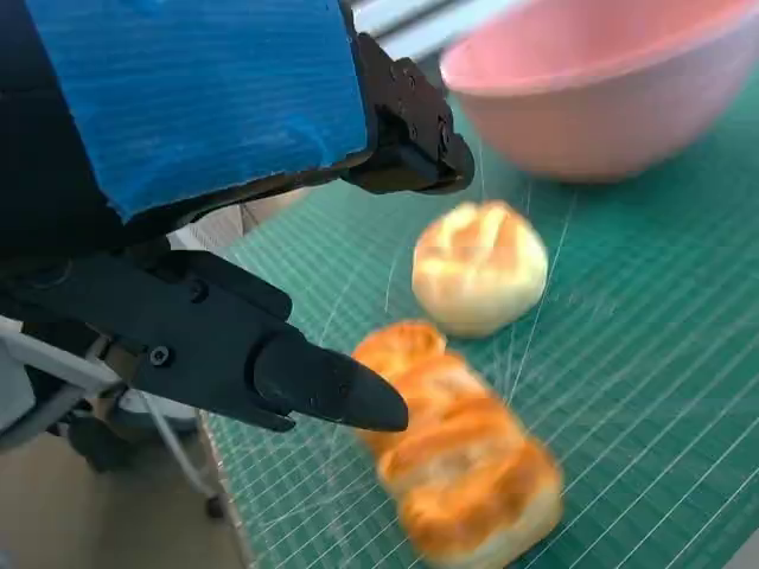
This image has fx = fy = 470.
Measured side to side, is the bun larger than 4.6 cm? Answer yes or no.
Yes.

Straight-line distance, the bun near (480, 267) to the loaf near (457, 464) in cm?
roughly 11.2 cm

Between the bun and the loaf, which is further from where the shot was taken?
The bun, it's more distant.

